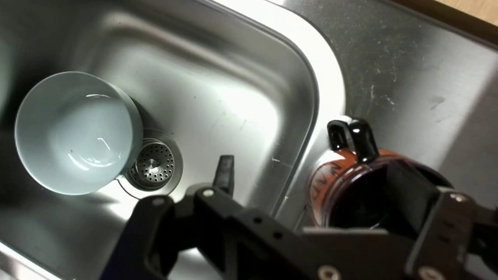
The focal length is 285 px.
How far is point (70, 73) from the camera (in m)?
0.411
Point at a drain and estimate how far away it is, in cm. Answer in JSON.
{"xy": [155, 165], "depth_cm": 47.4}
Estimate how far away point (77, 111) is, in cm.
47.5
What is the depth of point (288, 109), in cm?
40.9
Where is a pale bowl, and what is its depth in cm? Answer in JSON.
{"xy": [74, 136], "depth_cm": 47.8}
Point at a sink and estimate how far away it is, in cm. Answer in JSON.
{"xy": [330, 82], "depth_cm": 28.2}
